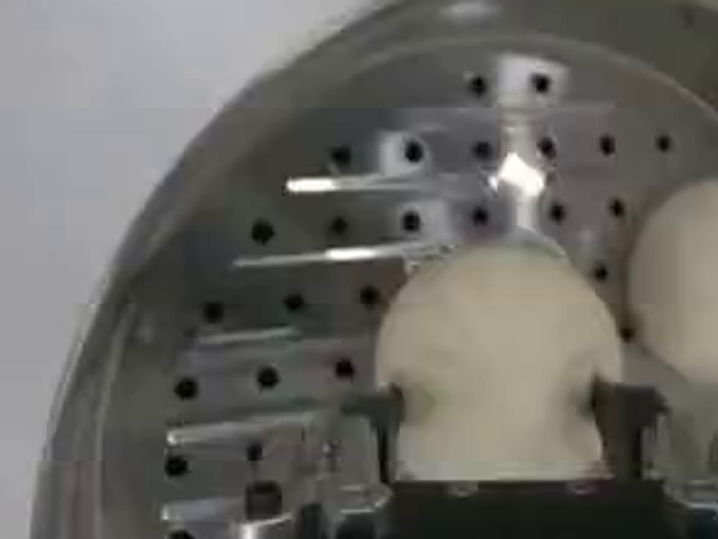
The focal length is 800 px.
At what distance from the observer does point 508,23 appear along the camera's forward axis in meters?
0.26

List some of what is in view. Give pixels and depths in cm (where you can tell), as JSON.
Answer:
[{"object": "steamer", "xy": [143, 344], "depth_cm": 24.8}, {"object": "baozi", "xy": [501, 361]}]

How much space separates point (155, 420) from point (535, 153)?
0.15 meters

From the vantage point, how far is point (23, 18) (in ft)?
1.26

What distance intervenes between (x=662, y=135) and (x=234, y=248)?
161 millimetres

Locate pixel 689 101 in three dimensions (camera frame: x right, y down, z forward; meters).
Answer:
(0.123, -0.062, 0.280)

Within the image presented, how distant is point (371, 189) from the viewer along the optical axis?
0.27 meters

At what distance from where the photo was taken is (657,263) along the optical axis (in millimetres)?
265

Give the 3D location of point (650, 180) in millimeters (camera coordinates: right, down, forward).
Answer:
(109, -33, 286)

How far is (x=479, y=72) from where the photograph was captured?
0.27m

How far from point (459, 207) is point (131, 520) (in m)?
0.14

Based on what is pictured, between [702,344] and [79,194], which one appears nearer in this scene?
[702,344]

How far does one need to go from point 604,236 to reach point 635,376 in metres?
0.05

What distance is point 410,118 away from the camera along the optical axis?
10.52 inches

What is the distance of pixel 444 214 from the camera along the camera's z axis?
272mm

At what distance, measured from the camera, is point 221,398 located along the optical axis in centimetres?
25.8

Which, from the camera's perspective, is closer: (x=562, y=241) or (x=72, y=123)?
(x=562, y=241)

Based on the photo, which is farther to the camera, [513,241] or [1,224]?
[1,224]
